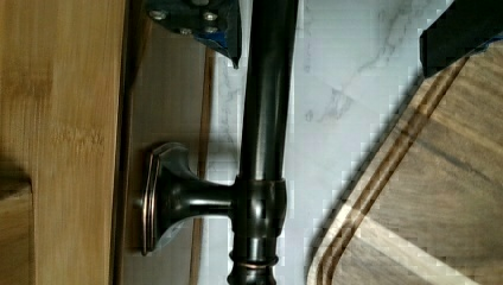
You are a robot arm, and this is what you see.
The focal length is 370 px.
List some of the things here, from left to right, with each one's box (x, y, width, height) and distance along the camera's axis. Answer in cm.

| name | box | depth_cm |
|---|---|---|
| wooden cutting board | [0, 0, 129, 285] | 13.4 |
| dark bronze bar handle | [142, 0, 156, 285] | 17.1 |
| wooden cutting board | [307, 44, 196, 241] | 22.8 |

